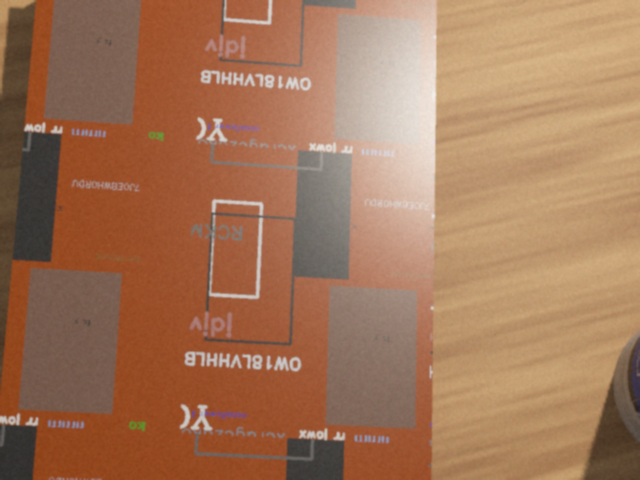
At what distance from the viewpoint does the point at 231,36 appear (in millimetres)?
476

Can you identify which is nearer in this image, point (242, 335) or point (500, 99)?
point (242, 335)

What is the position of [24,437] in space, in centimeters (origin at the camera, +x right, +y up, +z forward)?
(-8.8, -5.9, 43.5)

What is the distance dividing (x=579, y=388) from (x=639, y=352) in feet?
0.10

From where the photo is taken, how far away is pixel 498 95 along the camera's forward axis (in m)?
0.51

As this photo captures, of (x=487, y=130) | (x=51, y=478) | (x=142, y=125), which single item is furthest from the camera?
(x=487, y=130)

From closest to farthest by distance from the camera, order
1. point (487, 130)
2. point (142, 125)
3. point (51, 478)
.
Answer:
point (51, 478)
point (142, 125)
point (487, 130)

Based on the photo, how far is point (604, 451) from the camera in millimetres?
482

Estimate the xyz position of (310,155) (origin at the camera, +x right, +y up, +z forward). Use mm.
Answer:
(-3, 27, 469)

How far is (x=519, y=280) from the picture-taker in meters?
0.49

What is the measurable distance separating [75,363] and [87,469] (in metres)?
0.03

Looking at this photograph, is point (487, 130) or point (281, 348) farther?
point (487, 130)

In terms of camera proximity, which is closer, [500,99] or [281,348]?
[281,348]

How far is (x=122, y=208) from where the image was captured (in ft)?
1.50

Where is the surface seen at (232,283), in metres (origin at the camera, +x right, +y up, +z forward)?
(-0.027, -0.013, 0.454)

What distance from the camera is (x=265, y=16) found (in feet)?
1.57

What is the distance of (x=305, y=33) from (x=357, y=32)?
0.02 metres

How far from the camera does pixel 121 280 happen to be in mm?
451

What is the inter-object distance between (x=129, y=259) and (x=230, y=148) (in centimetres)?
4.8

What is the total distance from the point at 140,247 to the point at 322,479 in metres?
0.09

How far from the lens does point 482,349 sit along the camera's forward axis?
0.49 metres

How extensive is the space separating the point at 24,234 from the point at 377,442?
12.6cm

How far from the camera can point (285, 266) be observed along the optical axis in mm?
458
